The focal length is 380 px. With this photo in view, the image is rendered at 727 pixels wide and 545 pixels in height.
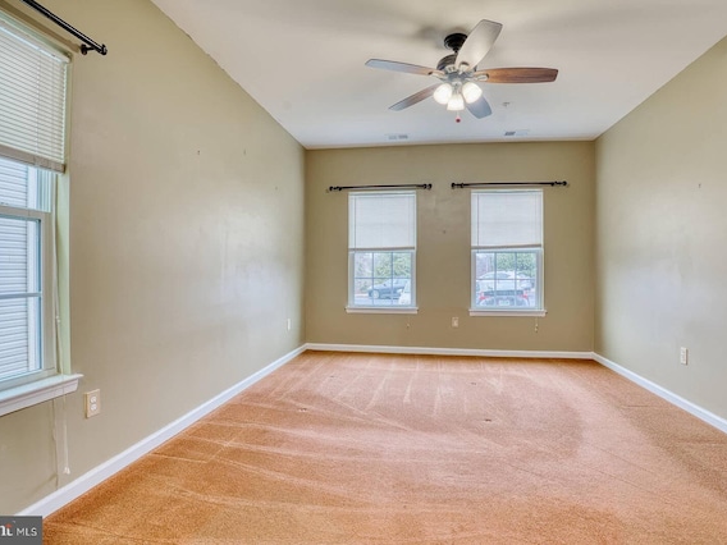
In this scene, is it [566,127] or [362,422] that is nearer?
[362,422]

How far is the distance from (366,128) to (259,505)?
3873 millimetres

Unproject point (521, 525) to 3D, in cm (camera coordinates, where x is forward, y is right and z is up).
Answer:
(168, 70, -113)

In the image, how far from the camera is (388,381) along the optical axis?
3814 millimetres

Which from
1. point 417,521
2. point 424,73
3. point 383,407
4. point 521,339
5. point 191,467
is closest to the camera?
point 417,521

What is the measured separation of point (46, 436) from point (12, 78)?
1583 millimetres

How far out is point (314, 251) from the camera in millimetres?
5238

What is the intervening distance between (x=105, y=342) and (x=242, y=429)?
1107 mm

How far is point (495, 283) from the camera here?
4930 mm

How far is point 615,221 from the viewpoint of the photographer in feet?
13.9

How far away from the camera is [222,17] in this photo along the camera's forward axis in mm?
2463

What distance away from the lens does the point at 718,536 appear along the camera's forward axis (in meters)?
1.61

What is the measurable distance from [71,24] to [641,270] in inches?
186

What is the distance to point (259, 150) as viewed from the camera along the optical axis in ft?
12.4

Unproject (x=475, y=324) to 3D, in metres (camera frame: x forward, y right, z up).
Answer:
(4.94, 1.47, -0.68)

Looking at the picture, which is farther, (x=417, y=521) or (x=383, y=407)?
(x=383, y=407)

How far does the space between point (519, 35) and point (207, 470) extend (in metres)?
3.43

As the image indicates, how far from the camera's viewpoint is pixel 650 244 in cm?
358

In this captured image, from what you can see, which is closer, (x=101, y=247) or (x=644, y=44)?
(x=101, y=247)

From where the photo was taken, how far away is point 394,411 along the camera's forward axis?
9.95 feet

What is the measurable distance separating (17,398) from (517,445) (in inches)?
105

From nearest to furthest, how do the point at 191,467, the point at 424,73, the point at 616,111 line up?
the point at 191,467
the point at 424,73
the point at 616,111

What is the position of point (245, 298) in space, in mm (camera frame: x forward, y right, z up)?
(3523, -1106, -245)
